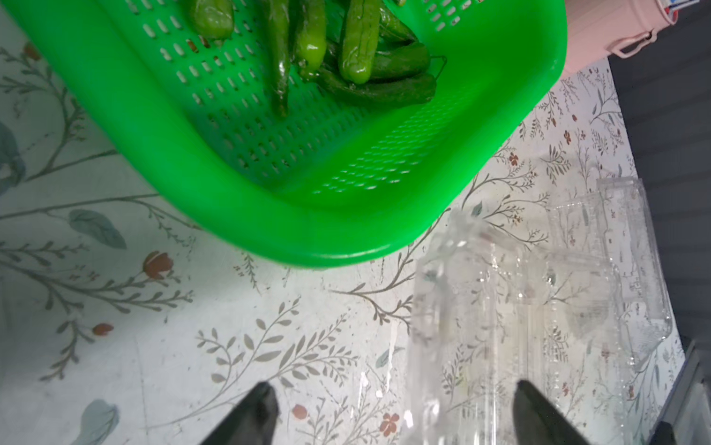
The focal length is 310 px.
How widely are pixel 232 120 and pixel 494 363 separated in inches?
10.21

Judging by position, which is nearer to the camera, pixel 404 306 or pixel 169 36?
pixel 169 36

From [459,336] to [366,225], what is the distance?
0.179 metres

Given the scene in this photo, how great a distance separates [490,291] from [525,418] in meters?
0.199

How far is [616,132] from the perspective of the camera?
450 millimetres

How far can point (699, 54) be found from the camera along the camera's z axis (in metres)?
0.423

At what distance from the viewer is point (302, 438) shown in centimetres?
17.9

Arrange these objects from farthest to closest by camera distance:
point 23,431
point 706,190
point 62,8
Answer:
point 706,190, point 23,431, point 62,8

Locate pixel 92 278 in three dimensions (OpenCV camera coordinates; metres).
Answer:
(-0.111, 0.022, 0.149)

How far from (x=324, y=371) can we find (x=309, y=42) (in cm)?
17.5

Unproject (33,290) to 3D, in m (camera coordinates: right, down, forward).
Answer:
(-0.126, 0.025, 0.140)

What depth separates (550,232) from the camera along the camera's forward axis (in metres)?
0.325

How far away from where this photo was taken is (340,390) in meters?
0.193

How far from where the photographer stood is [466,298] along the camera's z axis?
0.825ft

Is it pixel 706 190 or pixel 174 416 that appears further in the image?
pixel 706 190

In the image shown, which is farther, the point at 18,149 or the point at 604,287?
the point at 604,287

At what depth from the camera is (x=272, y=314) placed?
180mm

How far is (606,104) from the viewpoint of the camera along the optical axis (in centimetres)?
44.5

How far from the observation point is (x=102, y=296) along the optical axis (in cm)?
14.9

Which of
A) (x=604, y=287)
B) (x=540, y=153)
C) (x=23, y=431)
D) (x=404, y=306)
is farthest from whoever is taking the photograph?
(x=604, y=287)

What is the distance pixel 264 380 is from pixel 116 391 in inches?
2.39

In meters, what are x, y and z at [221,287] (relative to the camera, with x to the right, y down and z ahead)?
(-0.067, 0.031, 0.171)

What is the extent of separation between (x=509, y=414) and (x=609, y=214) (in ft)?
1.019
